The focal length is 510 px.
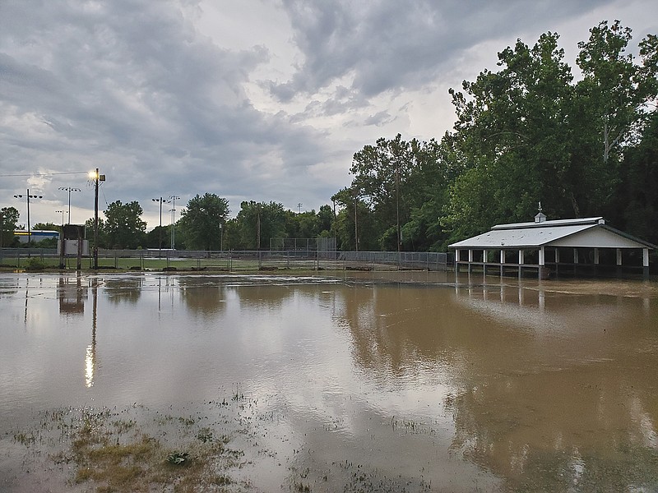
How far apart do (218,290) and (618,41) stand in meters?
41.7

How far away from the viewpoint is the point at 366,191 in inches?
2921

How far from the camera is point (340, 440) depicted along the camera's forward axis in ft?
18.0

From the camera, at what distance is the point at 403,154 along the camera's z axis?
73312mm

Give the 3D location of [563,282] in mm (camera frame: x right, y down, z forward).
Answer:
(13472, 2060, 29234)

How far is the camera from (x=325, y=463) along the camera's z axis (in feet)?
16.0

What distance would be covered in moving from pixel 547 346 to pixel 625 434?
512 cm

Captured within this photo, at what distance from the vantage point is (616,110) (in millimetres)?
44656

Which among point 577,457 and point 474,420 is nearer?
point 577,457

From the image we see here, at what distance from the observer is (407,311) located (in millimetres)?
16109

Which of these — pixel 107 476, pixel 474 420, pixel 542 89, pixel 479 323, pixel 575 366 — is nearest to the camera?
pixel 107 476

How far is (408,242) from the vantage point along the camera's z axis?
62344 millimetres

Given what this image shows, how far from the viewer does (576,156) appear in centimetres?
3869

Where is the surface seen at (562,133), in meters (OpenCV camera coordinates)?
(17.31, -8.39, 37.69)

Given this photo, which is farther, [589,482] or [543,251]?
[543,251]

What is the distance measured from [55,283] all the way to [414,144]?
55705 millimetres

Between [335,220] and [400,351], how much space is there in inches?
2669

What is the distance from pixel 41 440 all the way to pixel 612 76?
47302 millimetres

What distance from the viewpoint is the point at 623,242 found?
103 ft

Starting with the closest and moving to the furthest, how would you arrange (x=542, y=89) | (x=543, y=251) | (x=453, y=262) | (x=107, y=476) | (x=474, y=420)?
(x=107, y=476)
(x=474, y=420)
(x=543, y=251)
(x=542, y=89)
(x=453, y=262)

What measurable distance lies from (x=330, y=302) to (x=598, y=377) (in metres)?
11.3

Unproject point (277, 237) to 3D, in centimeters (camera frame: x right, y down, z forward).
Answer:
(-765, -129, 7556)

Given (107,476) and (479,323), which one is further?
(479,323)
